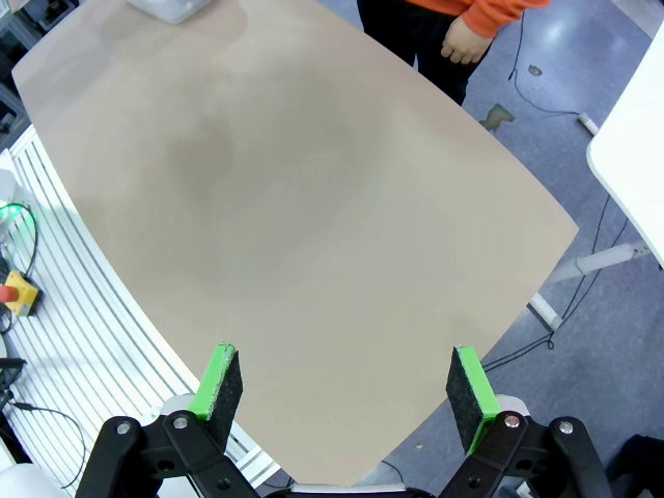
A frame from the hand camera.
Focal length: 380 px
- From the camera's viewpoint, is the spot at pixel (535, 140) closer in than the spot at pixel (344, 391)?
- No
- From the camera's viewpoint, is the spot at pixel (84, 361) closer in than the spot at pixel (642, 335)?
- Yes
- Distance, the spot at pixel (294, 46) to the spot at pixel (535, 140) in inches? A rough figure will do. Reply in plain English.
- They're about 57 in apart.
- Measure how far the spot at pixel (141, 138) and the spot at pixel (344, 391) are from each other. Answer in inches. A rough figure will do. Reply in plain English.
- About 21 in, straight-line.
